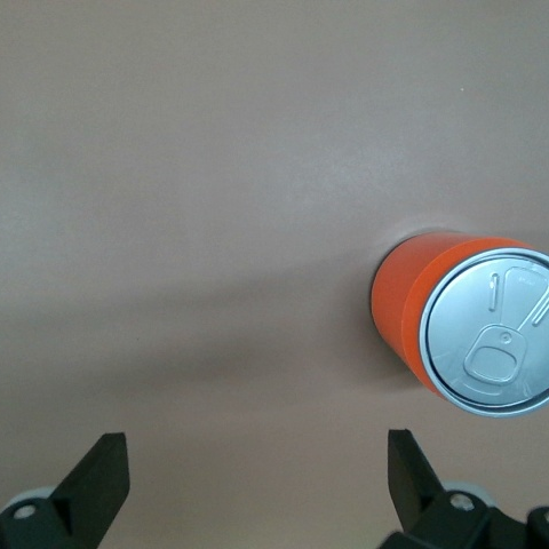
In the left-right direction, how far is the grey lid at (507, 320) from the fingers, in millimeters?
220 millimeters to the right, roughly.
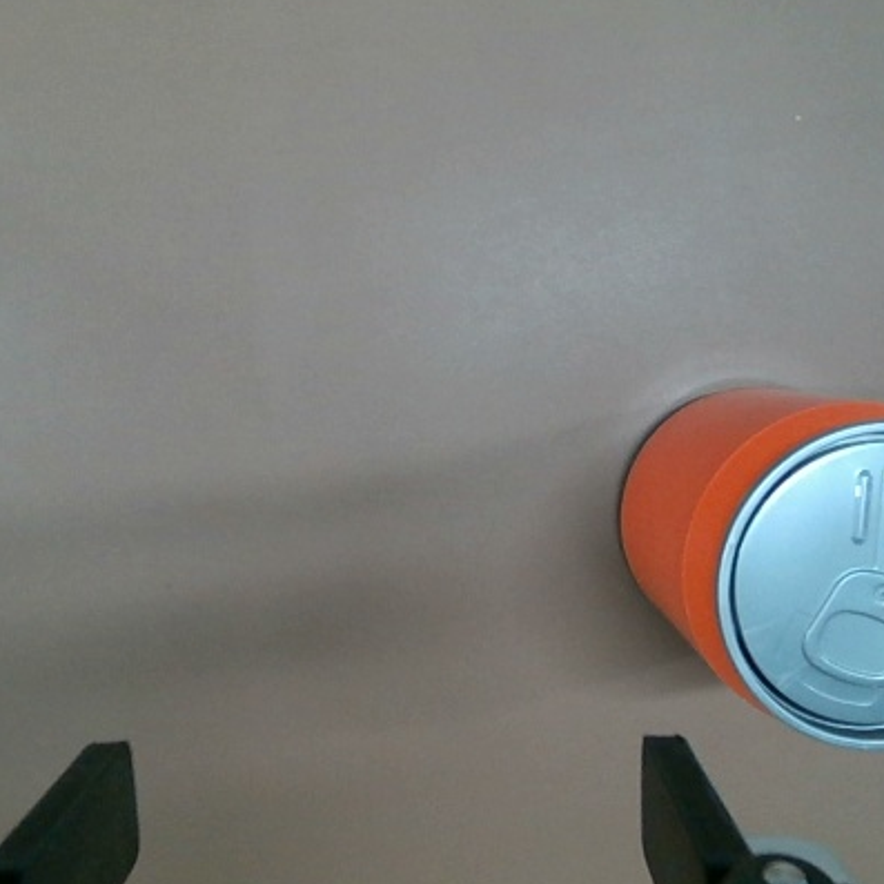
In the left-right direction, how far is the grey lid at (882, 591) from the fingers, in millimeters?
228 millimeters to the right, roughly.
